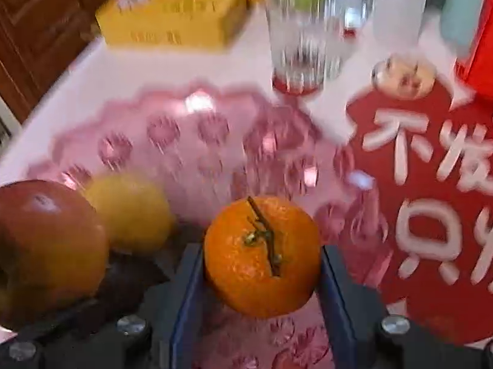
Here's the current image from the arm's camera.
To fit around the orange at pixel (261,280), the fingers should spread 0.035 m.
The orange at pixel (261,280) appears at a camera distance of 0.101 m.
